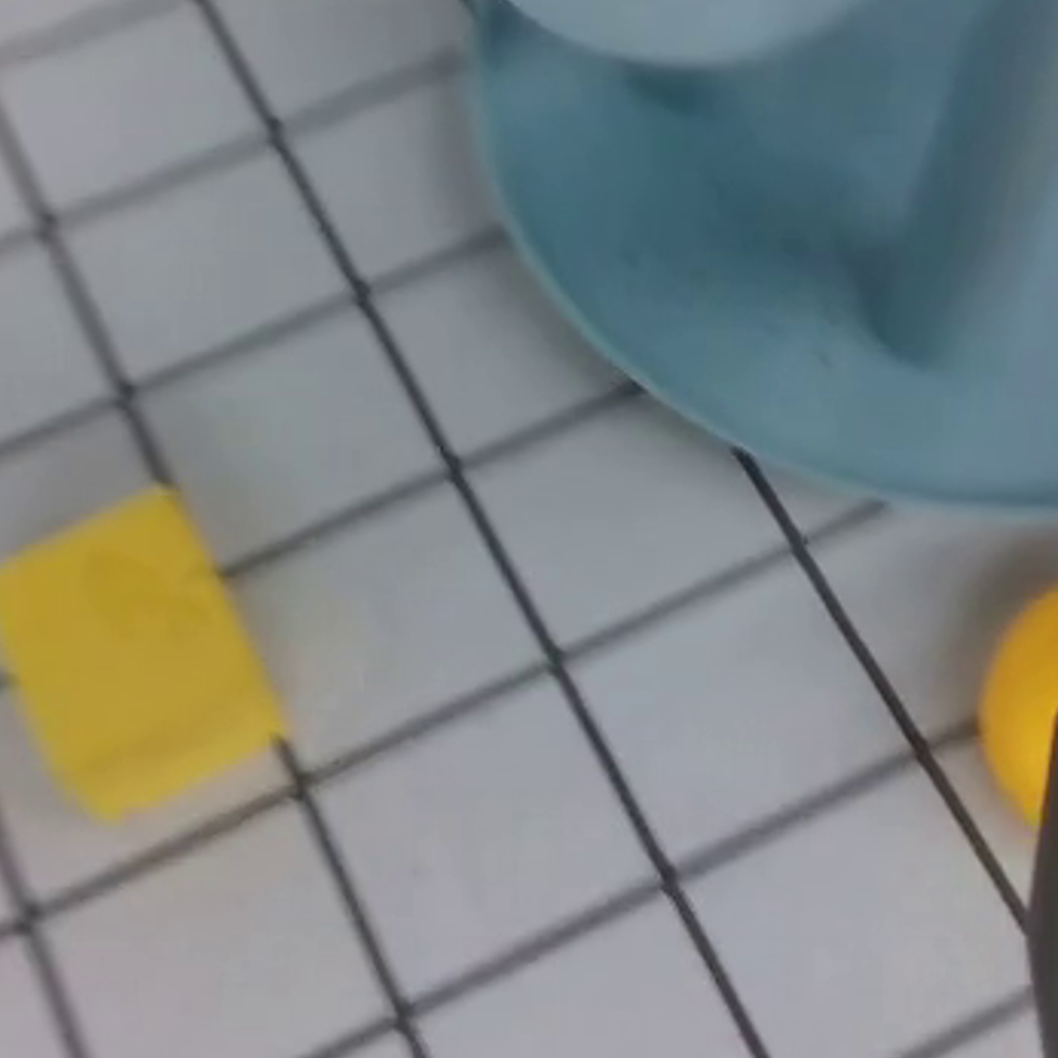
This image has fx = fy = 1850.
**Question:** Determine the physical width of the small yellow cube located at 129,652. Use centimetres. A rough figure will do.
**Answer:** 4 cm

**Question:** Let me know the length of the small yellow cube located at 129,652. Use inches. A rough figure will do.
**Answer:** 2 in

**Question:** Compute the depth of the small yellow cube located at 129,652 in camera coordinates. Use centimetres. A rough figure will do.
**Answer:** 29 cm

